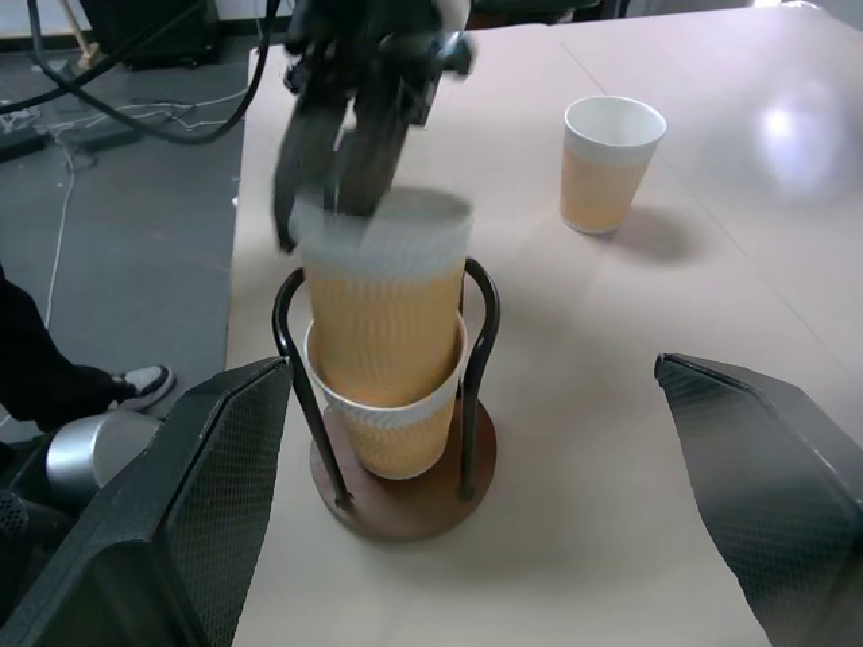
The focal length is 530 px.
> Estimate the offset from the camera to the tan paper cup in cm, expressed along x right, y down, z forward.
14.1, -14.4, 40.0
